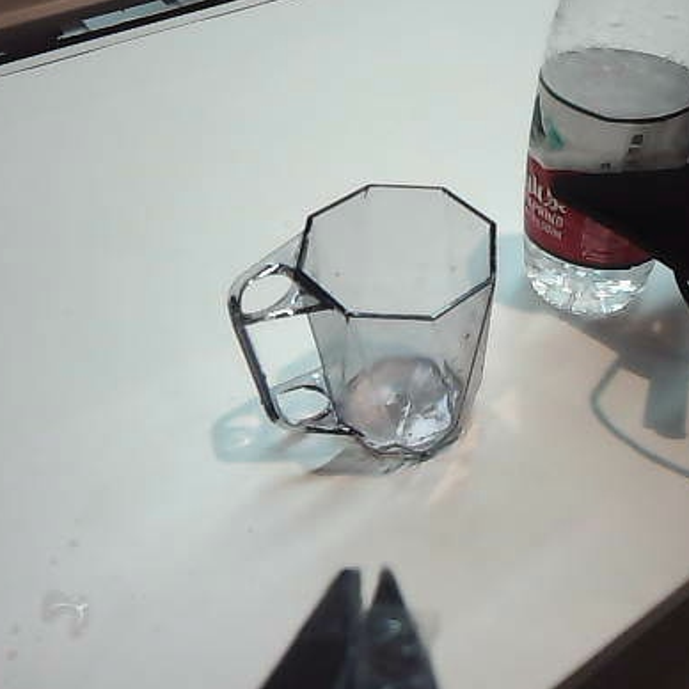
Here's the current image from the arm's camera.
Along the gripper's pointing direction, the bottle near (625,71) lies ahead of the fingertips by 259 mm.
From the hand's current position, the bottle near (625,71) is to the right.
